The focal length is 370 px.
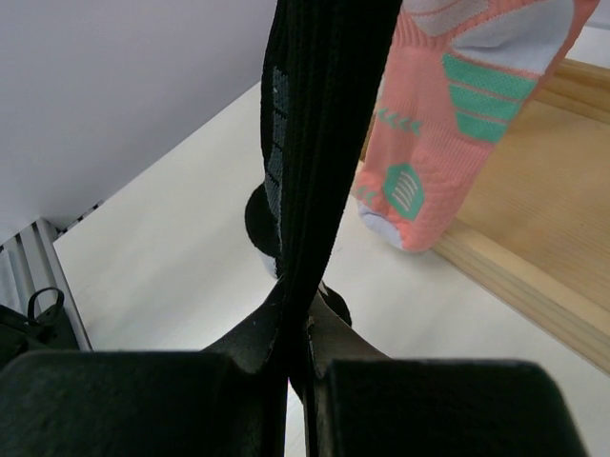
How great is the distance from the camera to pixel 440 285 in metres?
0.335

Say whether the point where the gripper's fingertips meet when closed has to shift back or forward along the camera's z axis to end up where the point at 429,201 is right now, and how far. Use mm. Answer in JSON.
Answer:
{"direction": "forward", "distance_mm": 115}

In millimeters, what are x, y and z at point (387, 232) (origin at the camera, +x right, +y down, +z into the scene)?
(71, 1, 321)

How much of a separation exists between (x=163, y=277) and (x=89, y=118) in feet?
0.991

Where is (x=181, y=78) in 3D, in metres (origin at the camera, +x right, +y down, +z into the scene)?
(-0.204, -0.253, 0.612)

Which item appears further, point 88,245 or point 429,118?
point 88,245

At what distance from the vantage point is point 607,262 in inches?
11.77

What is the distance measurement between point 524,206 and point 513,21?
0.221 m

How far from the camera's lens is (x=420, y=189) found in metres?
0.267

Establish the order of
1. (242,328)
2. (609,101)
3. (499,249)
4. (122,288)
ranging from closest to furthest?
(242,328) → (499,249) → (609,101) → (122,288)

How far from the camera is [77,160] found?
1.915 feet

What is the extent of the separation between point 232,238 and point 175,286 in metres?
0.084

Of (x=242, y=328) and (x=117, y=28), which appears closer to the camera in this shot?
(x=242, y=328)

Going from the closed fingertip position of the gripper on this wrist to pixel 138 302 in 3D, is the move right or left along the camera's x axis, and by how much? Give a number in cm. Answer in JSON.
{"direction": "left", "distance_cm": 19.0}

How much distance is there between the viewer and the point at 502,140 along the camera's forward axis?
39.9cm

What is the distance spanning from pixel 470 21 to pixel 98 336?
456 millimetres

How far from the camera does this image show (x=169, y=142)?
656mm

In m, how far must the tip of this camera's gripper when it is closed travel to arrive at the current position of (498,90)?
0.149

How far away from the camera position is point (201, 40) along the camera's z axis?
0.599 m

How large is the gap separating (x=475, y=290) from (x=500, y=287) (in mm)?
29

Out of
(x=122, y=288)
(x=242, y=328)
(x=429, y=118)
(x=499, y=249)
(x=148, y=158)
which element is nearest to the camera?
(x=242, y=328)

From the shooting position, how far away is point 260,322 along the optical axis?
0.096 metres

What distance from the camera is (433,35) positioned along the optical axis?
0.620 ft

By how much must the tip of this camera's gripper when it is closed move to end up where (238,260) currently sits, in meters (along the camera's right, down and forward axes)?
(-0.071, 0.012, 0.274)

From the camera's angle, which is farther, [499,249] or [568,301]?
[499,249]

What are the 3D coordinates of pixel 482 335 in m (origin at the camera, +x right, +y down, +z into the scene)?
(0.144, 0.084, 0.300)

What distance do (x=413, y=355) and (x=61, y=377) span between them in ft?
1.018
